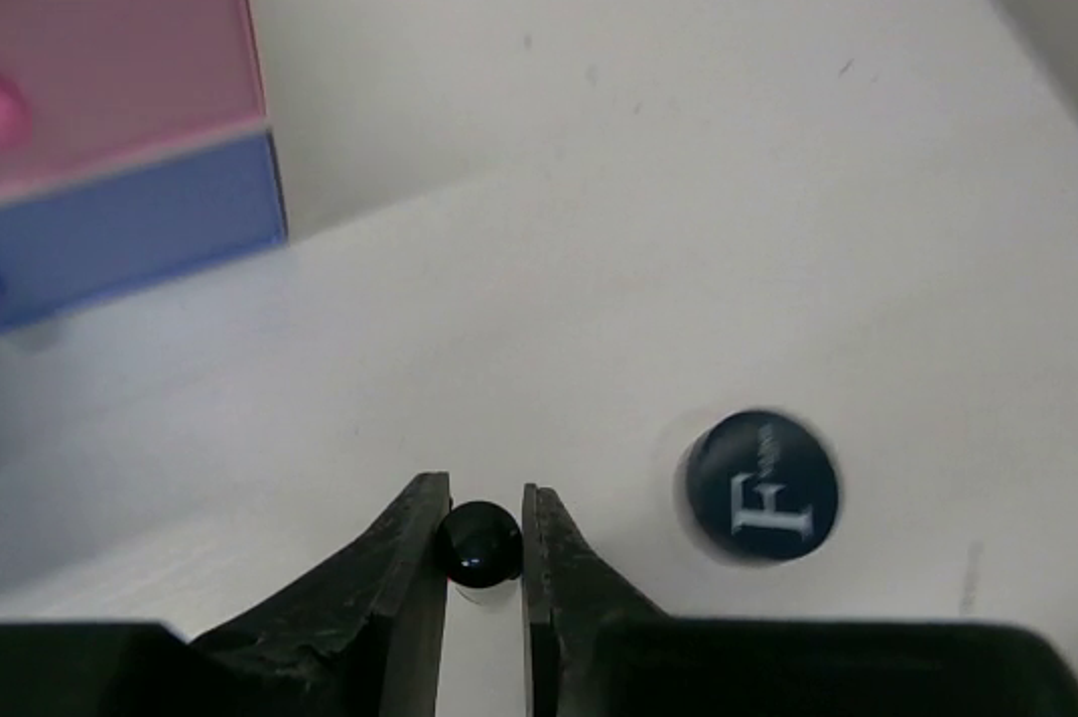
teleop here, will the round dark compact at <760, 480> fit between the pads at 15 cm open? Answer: Yes.
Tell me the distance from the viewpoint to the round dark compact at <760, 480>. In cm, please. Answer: 31.9 cm.
